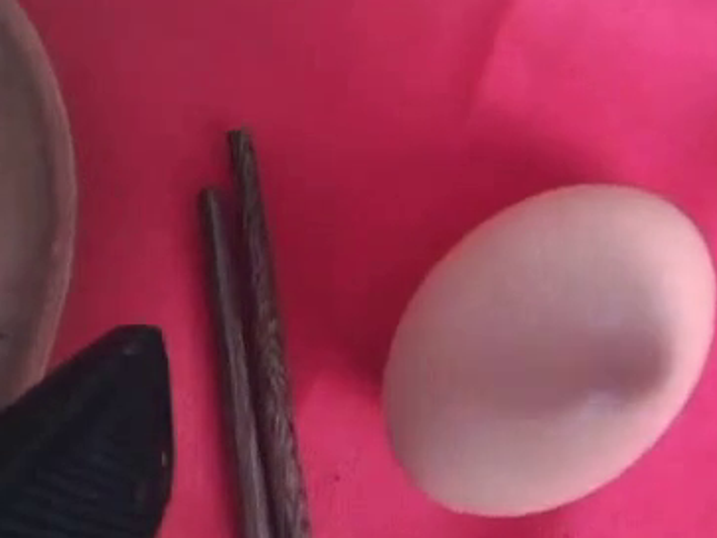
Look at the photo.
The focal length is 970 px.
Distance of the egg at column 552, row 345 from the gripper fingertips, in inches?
1in.
